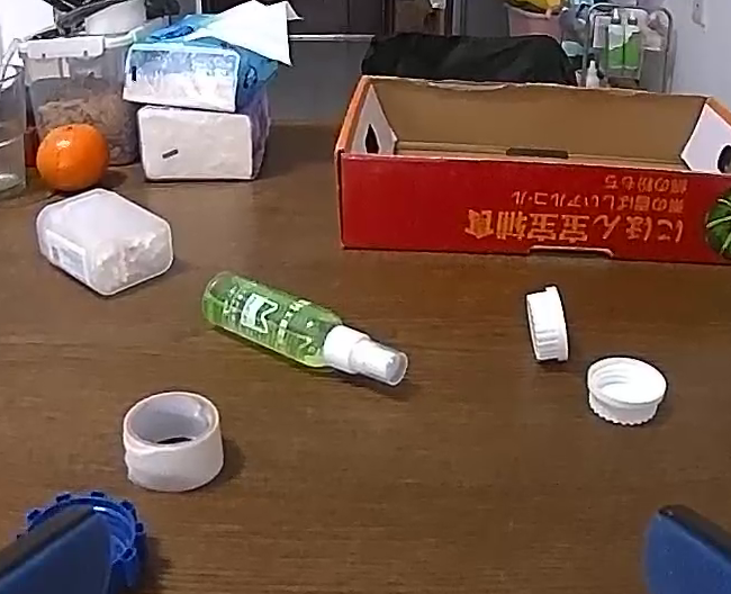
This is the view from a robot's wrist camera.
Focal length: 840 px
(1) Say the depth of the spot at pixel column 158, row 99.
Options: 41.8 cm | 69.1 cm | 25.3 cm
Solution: 69.1 cm
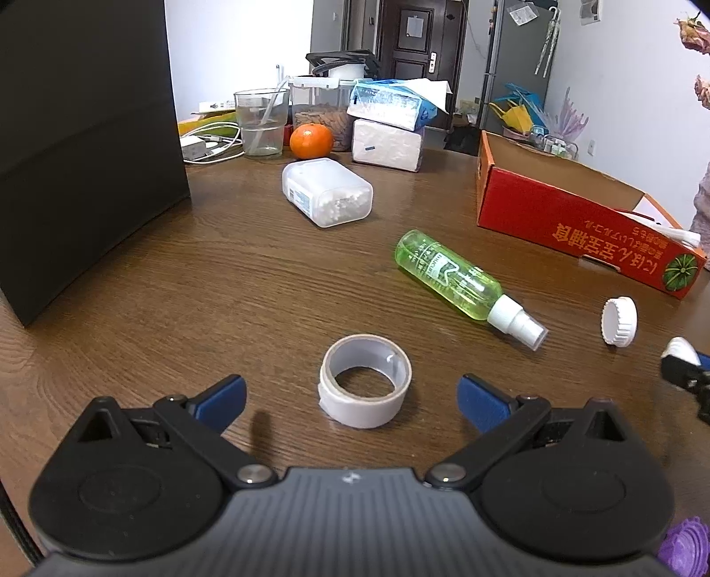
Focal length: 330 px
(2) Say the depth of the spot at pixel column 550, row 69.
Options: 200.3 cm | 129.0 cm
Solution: 200.3 cm
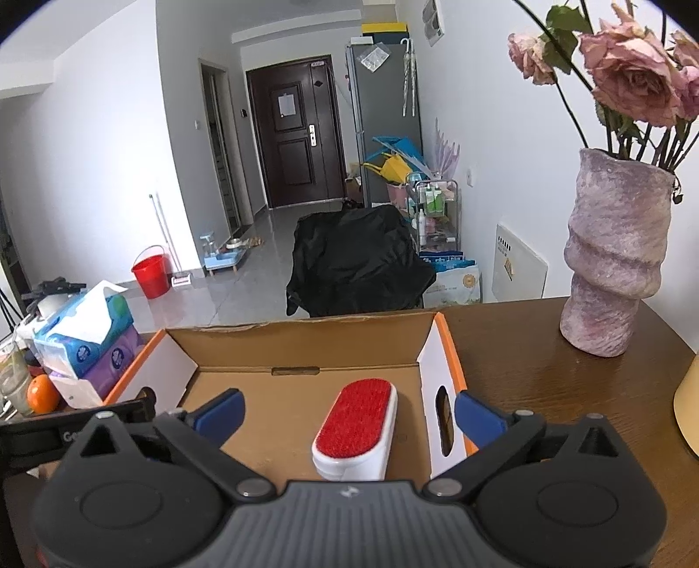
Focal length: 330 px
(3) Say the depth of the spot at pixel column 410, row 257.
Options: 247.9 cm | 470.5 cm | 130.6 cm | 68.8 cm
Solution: 130.6 cm
